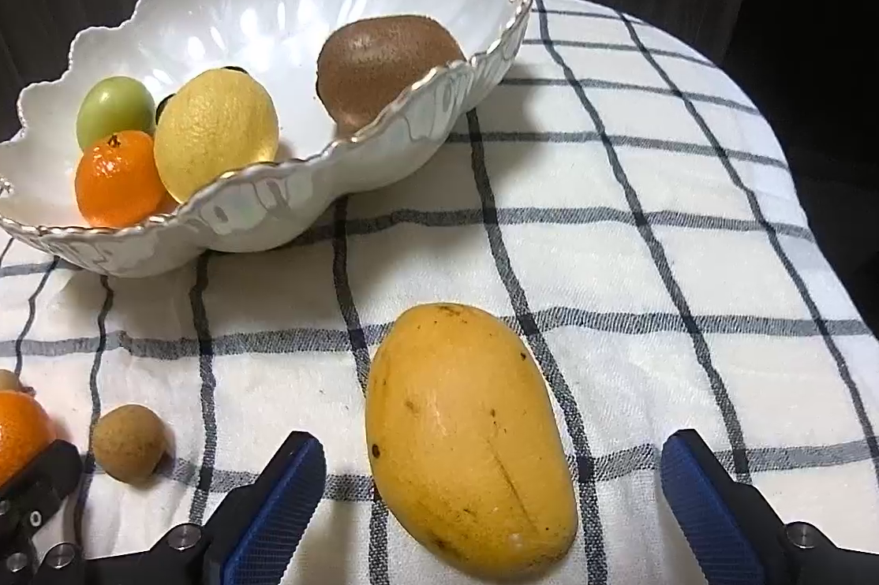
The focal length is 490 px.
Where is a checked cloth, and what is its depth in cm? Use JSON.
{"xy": [613, 205], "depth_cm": 19.7}
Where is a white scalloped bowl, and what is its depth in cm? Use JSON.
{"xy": [263, 13], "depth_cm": 26.5}
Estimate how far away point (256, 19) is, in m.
0.27
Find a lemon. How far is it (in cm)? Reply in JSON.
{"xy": [218, 123], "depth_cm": 15.0}
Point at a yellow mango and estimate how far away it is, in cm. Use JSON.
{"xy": [469, 468], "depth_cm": 10.6}
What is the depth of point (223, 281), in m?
0.17
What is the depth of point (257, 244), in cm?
14.5
